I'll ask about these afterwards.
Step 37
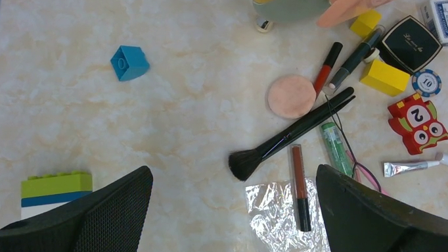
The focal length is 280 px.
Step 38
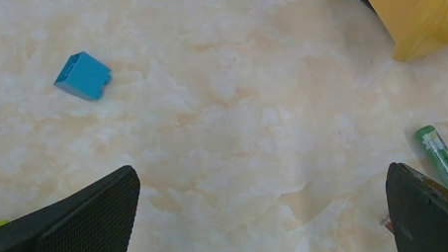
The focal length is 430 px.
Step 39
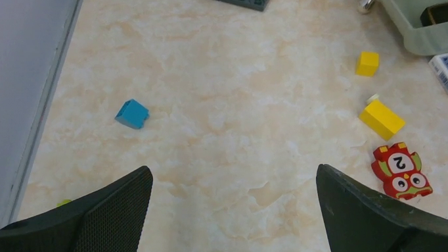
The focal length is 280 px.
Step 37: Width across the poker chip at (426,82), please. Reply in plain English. I'd say 39 mm.
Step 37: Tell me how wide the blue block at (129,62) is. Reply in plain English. Just about 44 mm.
